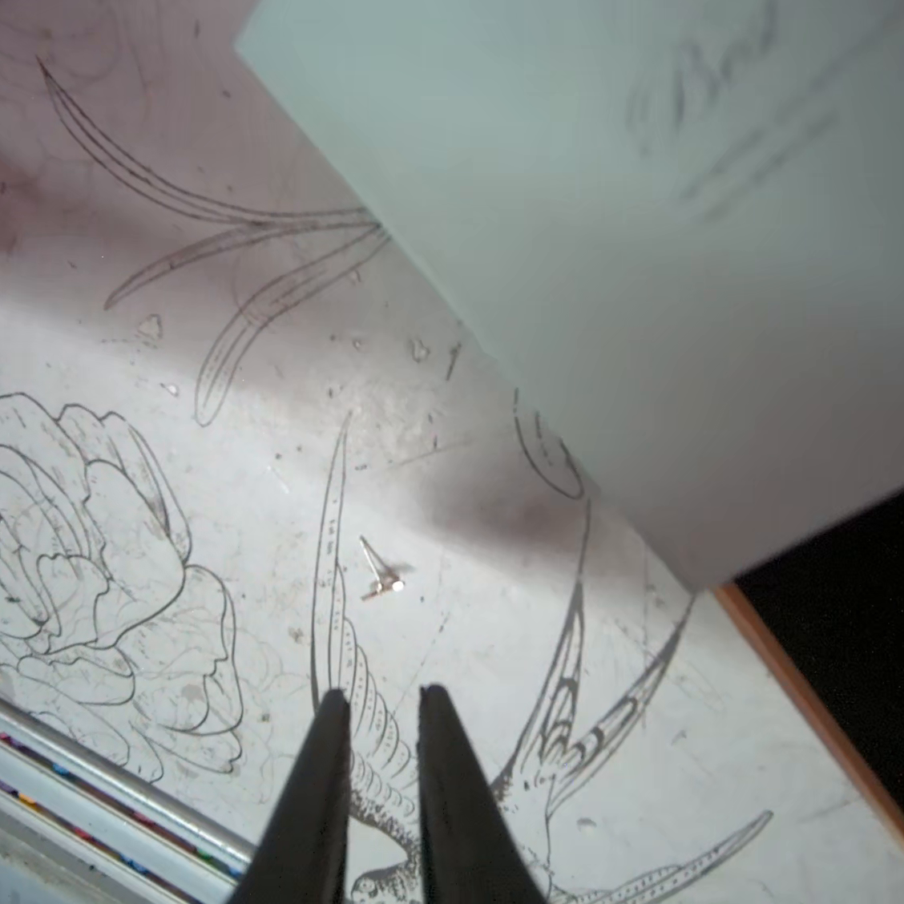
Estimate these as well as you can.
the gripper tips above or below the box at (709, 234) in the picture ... below
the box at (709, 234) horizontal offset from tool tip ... 0.036 m to the right
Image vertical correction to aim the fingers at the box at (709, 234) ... up
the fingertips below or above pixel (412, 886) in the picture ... above
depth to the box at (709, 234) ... 0.060 m
